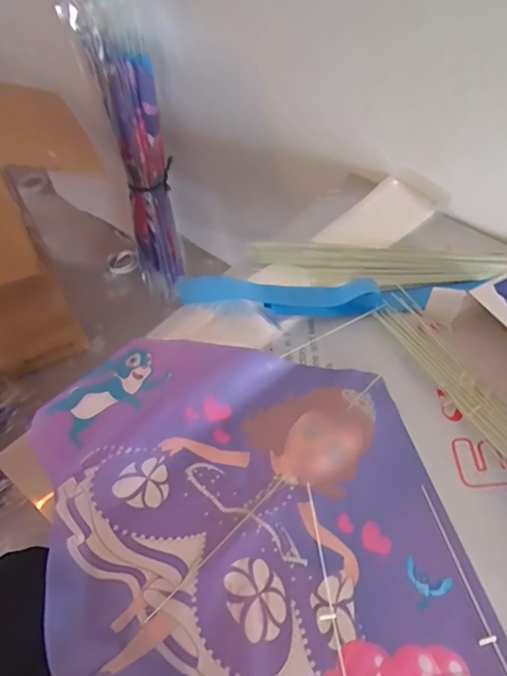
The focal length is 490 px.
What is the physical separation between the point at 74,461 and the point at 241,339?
0.909ft

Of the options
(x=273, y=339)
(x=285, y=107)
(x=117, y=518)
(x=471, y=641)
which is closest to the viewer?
(x=471, y=641)

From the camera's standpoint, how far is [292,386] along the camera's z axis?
26.37 inches

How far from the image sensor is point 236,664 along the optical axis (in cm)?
46.9

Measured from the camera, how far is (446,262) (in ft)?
2.618

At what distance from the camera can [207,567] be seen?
52.9 cm

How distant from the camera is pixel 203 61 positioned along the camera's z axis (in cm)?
112.9

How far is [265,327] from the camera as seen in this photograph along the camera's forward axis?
28.39 inches

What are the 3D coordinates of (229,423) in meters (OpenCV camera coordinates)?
(-0.031, 0.113, 0.638)

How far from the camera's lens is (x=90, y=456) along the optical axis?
1.973 feet

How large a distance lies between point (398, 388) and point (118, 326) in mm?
862

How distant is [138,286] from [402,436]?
97.0 cm

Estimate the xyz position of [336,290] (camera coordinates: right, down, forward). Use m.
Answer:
(0.127, -0.071, 0.763)

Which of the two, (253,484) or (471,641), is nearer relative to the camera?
(471,641)

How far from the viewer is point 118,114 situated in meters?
1.181

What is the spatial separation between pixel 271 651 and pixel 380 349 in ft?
1.370

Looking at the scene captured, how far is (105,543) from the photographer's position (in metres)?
0.552

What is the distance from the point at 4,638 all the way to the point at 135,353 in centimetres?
37.4

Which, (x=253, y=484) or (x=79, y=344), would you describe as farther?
(x=79, y=344)

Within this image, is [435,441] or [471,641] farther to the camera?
[435,441]

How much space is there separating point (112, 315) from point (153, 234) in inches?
9.48

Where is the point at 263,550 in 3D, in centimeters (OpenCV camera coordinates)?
(1.1, 24.4, 54.0)

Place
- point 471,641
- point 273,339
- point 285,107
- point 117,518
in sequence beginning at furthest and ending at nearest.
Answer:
1. point 285,107
2. point 273,339
3. point 117,518
4. point 471,641
